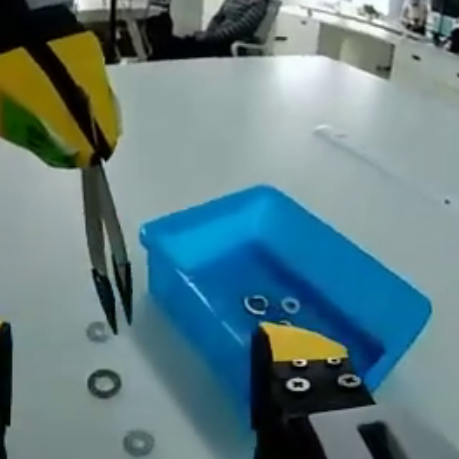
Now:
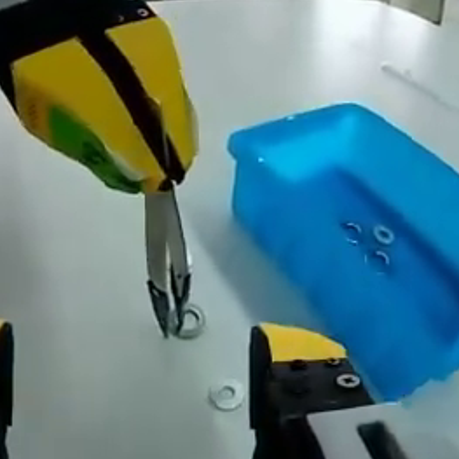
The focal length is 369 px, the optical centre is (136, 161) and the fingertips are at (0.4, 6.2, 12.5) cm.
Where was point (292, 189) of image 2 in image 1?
[200, 272]
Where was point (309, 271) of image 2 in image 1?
[214, 342]
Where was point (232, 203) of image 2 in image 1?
[148, 284]
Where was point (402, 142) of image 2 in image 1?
[309, 221]
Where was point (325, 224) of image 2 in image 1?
[232, 300]
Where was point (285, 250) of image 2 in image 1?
[193, 324]
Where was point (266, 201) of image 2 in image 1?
[176, 283]
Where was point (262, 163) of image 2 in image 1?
[172, 251]
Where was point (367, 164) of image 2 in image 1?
[279, 240]
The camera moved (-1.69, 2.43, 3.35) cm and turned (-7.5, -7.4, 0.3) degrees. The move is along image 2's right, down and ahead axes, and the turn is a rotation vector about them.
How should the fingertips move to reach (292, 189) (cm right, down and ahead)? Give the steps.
Same point in image 1: (200, 272)
Lens distortion: too large to triangulate
Estimated depth ≈ 16.0 cm
Right of the camera ≈ 7.2 cm
Down from the camera ≈ 1.3 cm
From the fingertips = (right, down, depth) − fingertips = (7.2, 1.3, 16.0) − (0.4, 6.2, 12.5) = (6.8, -4.9, 3.5) cm
Between the fingers? no
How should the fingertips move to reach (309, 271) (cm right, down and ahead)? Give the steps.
Same point in image 1: (214, 342)
Lens distortion: too large to triangulate
Estimated depth ≈ 15.8 cm
Right of the camera ≈ 8.3 cm
Down from the camera ≈ 5.3 cm
From the fingertips = (right, down, depth) − fingertips = (8.3, 5.3, 15.8) − (0.4, 6.2, 12.5) = (7.9, -0.9, 3.3) cm
Between the fingers? no
